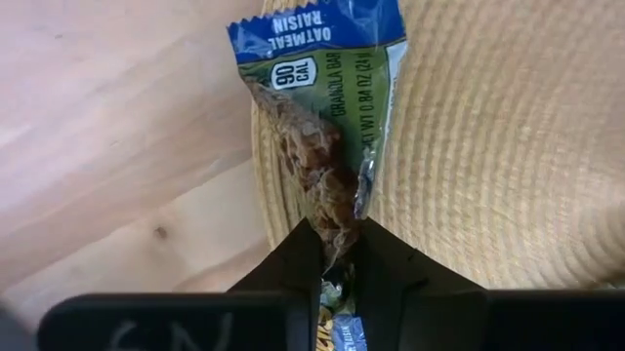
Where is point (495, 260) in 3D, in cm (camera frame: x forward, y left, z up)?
(13.1, -7.7, -3.7)

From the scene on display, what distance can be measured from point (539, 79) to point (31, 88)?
16.3cm

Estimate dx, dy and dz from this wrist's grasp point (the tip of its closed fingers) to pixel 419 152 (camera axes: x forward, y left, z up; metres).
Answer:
(0.003, -0.028, 0.026)

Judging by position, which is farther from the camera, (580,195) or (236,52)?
(580,195)

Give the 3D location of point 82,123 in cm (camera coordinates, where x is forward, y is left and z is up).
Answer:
(10.1, 7.3, 1.6)

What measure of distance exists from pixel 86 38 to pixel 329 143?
78 mm

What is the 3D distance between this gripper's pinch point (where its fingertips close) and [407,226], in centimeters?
3.1

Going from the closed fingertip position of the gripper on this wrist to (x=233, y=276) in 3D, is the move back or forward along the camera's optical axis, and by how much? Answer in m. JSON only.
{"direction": "forward", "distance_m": 0.018}

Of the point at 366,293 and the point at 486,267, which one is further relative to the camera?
the point at 486,267

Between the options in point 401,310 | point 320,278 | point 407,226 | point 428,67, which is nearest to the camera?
point 401,310

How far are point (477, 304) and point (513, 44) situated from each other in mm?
97

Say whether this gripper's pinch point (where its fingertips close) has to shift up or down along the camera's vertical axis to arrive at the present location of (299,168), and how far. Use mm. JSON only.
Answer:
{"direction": "up", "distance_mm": 20}

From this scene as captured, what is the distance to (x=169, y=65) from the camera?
3.82 inches

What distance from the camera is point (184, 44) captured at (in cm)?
9.5

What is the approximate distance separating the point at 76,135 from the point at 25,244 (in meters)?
0.049

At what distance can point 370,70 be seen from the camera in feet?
0.265

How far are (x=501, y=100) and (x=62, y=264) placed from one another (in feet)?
0.559

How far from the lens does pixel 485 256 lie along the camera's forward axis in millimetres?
130

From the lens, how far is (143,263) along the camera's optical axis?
122 millimetres

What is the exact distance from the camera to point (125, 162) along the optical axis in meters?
0.107

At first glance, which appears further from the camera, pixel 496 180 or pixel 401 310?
pixel 496 180

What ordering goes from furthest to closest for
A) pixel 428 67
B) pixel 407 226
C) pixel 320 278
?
pixel 407 226 → pixel 428 67 → pixel 320 278

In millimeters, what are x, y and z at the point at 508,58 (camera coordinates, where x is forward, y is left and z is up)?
(104, -65, 37)

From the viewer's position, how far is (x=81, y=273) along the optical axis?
121mm

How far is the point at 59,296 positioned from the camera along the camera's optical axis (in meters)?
0.124

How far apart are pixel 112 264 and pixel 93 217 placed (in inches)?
0.81

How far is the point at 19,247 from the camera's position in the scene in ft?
0.377
